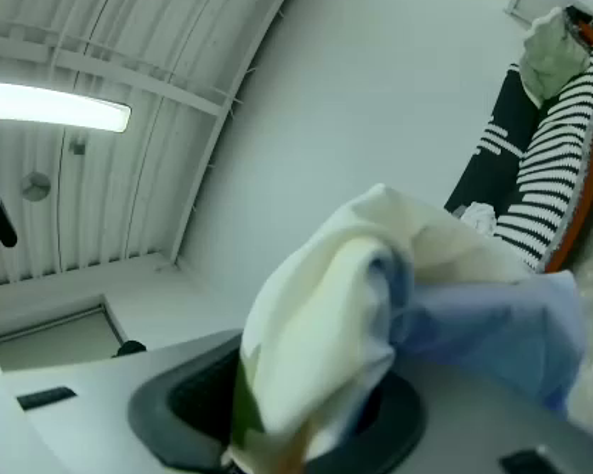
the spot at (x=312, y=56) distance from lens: 134 cm
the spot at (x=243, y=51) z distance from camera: 137 cm
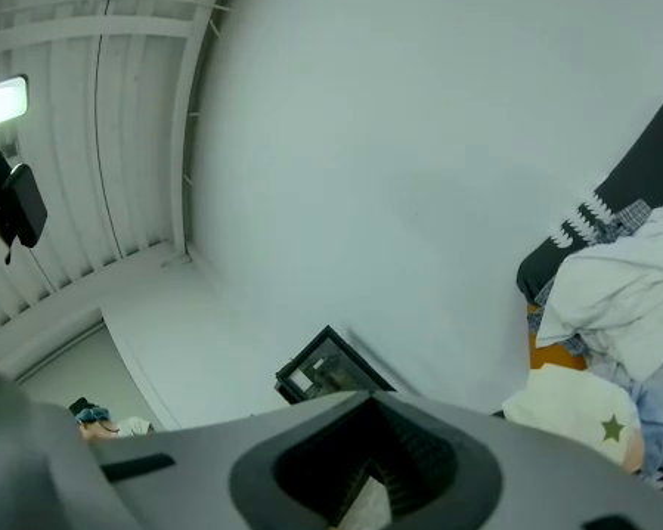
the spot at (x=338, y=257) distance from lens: 100 cm
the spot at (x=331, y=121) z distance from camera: 82 cm
